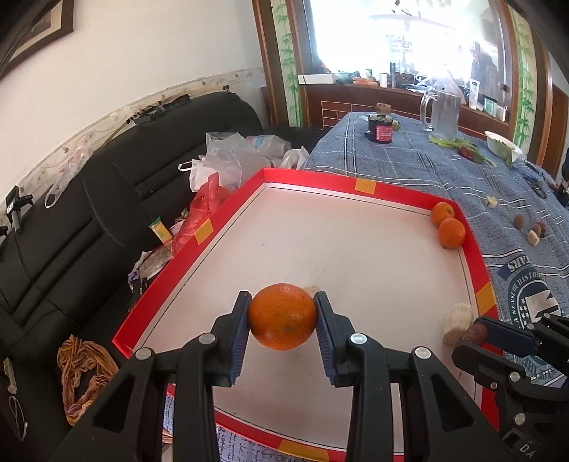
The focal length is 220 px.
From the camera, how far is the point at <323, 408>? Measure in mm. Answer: 99 mm
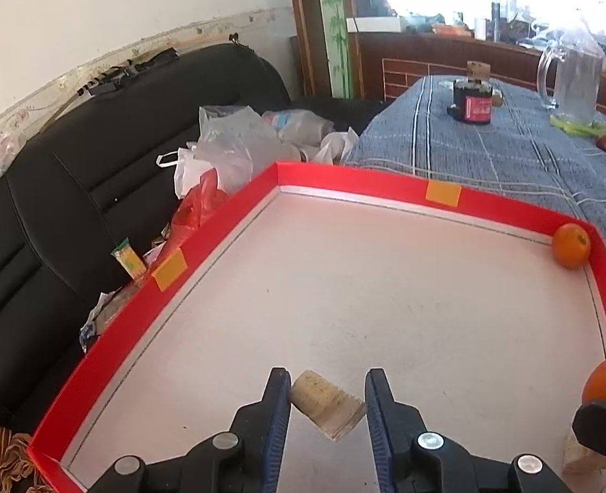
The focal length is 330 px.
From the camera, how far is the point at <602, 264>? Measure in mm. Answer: 155 mm
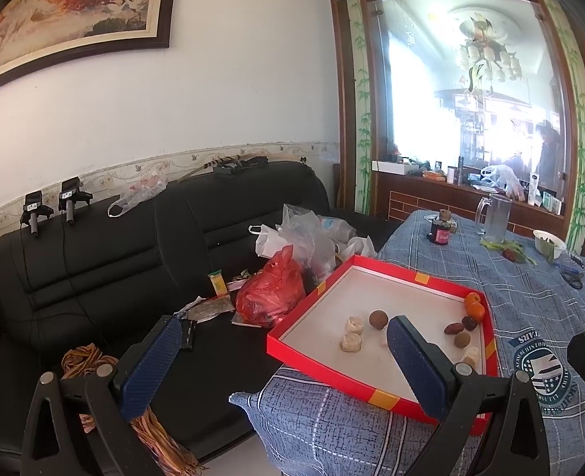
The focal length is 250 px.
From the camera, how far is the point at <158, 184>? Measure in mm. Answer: 859 mm
